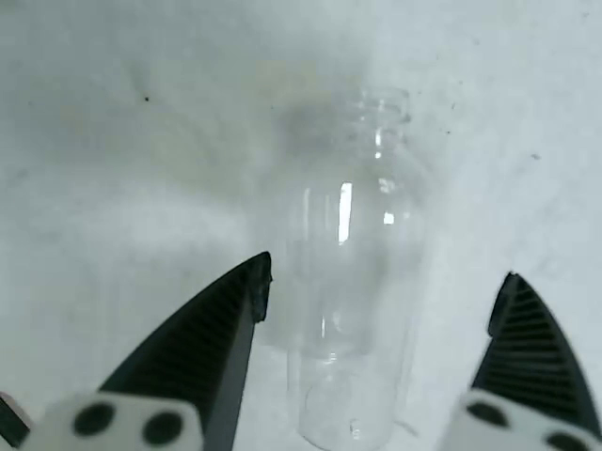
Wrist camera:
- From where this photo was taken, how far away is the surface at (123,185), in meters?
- About 0.151 m from the camera.
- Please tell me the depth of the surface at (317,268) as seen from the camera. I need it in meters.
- Approximately 0.164 m.
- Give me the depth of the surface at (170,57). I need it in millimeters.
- The camera is 136 mm from the surface at (170,57).
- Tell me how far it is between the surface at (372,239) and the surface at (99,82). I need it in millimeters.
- The distance is about 108 mm.
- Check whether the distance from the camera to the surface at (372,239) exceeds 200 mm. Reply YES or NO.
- NO
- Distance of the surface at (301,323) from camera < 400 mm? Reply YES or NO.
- YES
